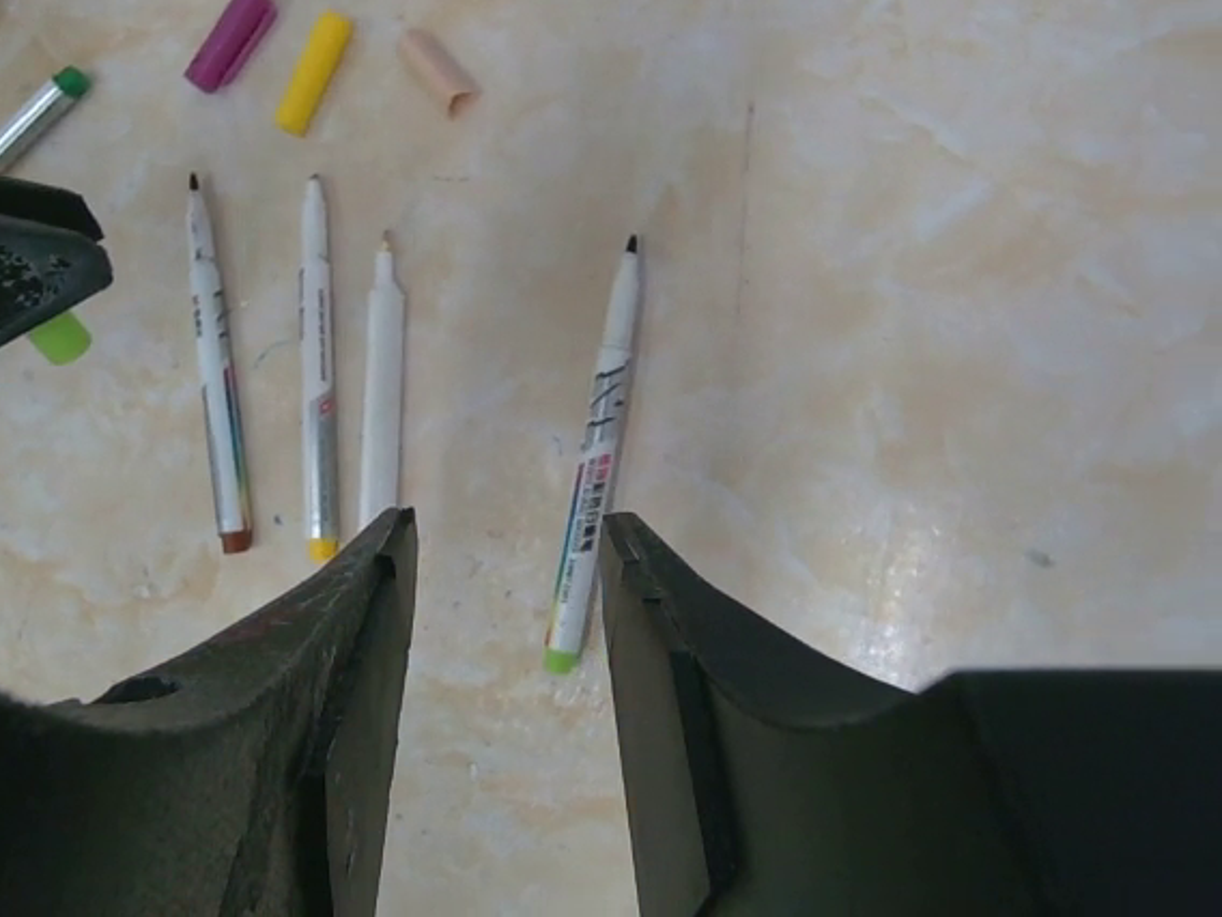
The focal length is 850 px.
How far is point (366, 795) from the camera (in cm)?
9.8
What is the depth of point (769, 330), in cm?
25.0
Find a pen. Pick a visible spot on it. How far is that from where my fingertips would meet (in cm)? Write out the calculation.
Where the fingertips would meet: pixel (512, 522), depth: about 14.9 cm
Pen: pixel (592, 487), depth: about 26.3 cm
Forward = object depth - fingertip depth = 26.3 - 14.9 = 11.4 cm
Right of the fingertips: about 2.2 cm
Down from the fingertips: about 0.5 cm
Total distance = sqrt(forward^2 + right^2 + down^2) = sqrt(11.4^2 + 2.2^2 + 0.5^2) = 11.6 cm
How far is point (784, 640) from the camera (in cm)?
8.9
